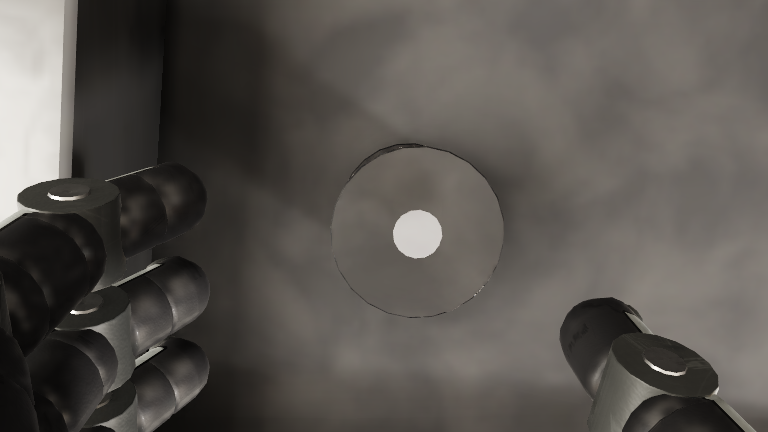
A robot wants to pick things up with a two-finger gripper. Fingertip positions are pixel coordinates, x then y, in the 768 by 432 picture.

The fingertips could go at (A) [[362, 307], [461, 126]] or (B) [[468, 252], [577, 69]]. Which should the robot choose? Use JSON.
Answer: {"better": "A", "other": "finger_hits_object"}

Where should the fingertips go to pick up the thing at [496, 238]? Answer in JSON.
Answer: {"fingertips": [[313, 259], [511, 179]]}

